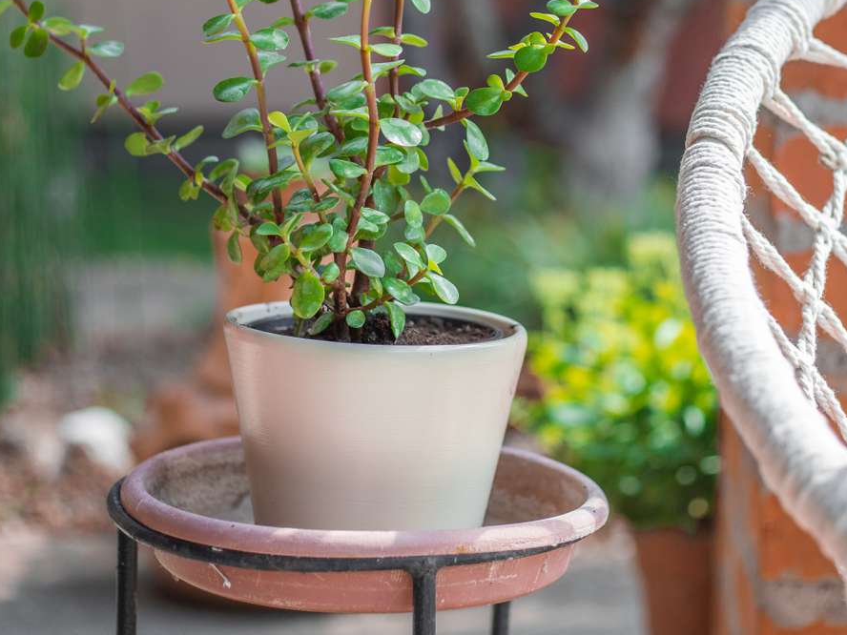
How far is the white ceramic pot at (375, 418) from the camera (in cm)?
147.0
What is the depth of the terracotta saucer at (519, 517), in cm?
142.2
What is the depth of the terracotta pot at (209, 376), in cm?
288.4
